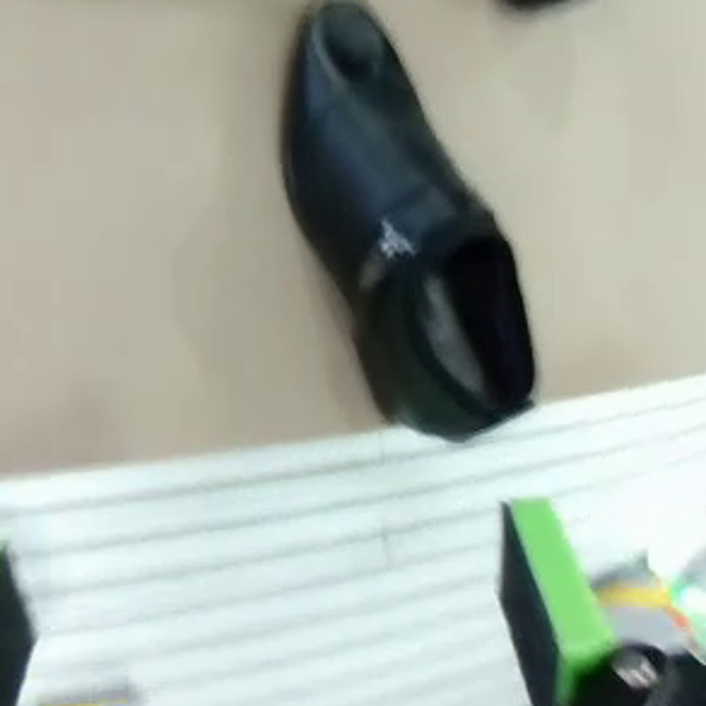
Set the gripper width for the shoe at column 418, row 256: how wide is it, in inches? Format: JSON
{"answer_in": 3.7}
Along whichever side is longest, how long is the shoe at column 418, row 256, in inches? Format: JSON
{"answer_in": 10.1}
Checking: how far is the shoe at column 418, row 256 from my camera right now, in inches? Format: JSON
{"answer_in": 17.5}
